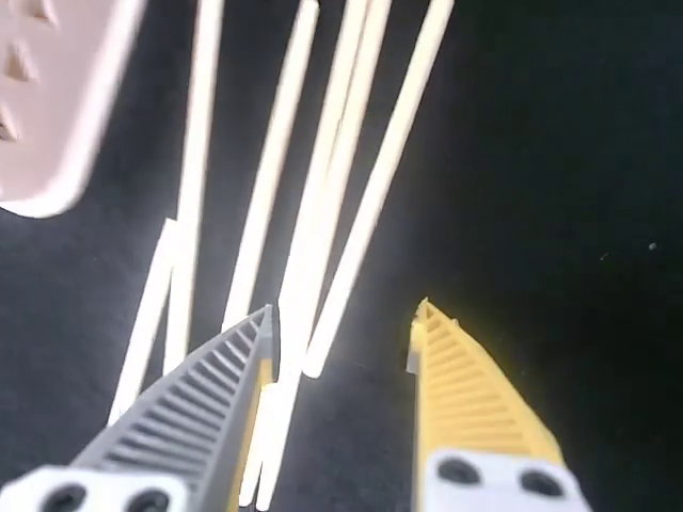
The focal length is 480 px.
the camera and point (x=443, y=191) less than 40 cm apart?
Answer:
yes
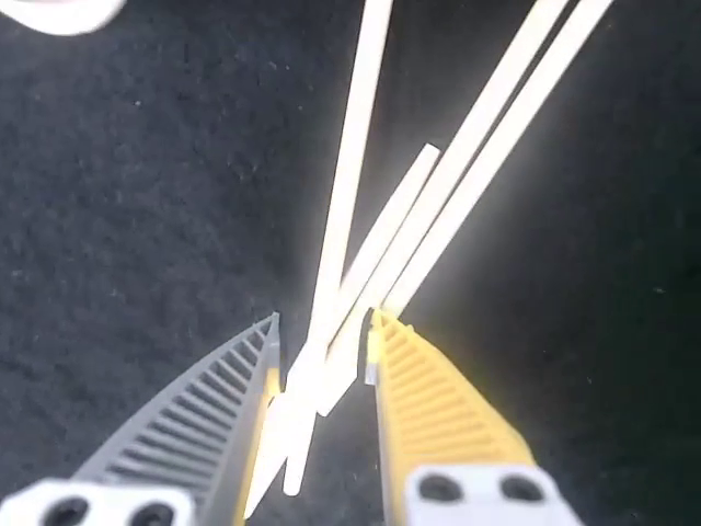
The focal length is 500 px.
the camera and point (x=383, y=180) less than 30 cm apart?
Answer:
yes
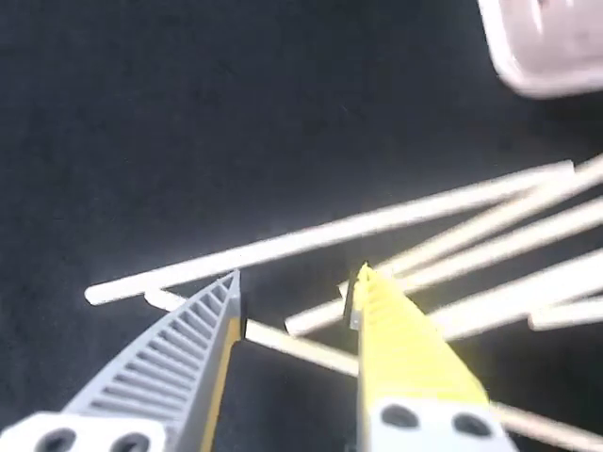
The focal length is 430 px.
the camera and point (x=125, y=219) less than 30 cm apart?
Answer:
yes
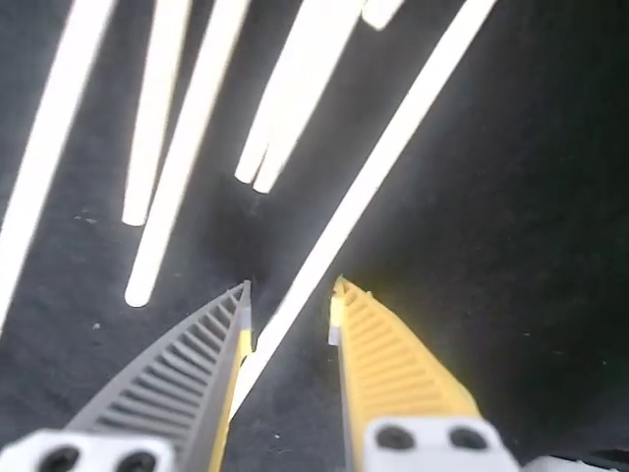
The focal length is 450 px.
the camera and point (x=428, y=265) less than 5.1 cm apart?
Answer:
no
